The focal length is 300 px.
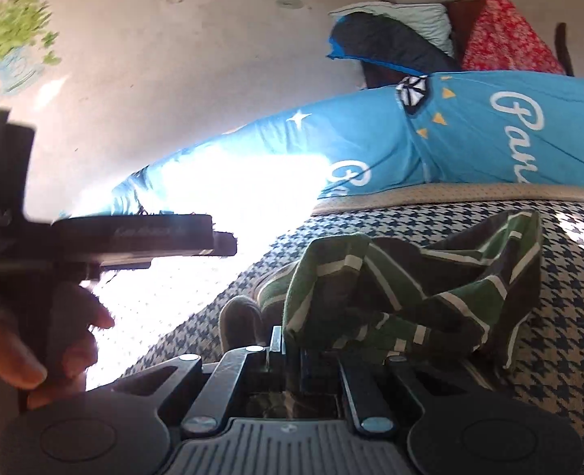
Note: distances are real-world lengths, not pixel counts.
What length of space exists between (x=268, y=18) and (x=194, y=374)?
1.465m

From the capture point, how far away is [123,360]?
1.083 ft

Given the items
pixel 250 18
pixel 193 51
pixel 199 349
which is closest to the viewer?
pixel 199 349

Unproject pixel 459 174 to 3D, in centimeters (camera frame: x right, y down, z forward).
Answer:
(24.4, -9.6, 38.7)

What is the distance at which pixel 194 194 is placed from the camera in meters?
0.684

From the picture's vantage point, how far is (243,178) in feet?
1.960

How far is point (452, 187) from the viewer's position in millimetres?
388

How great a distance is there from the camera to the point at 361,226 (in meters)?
0.410

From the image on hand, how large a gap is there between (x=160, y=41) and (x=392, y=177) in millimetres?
967

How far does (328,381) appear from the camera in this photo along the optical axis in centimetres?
8.2

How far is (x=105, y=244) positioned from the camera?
0.395 feet

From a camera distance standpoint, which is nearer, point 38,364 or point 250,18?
point 38,364

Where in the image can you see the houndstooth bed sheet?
[570,307]

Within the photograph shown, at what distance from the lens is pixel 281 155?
538 mm

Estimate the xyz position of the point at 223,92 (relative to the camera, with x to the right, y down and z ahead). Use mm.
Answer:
(-257, -562, 1046)

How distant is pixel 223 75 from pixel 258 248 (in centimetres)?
88.8

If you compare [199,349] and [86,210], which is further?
[86,210]

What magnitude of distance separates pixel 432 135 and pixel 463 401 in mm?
420
